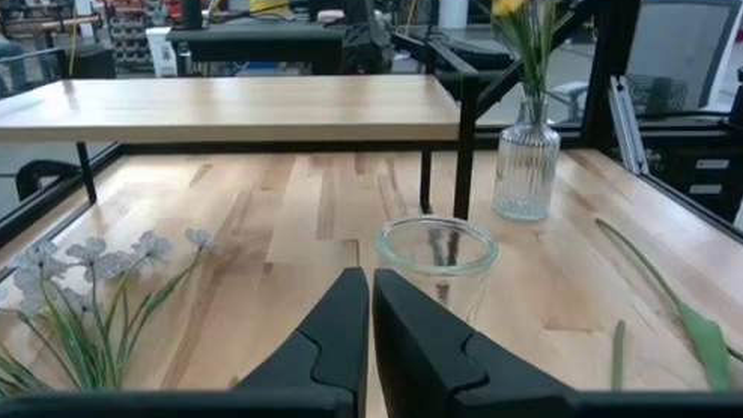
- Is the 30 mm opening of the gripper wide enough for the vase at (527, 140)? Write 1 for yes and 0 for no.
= 0
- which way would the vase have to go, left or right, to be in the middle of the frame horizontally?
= left
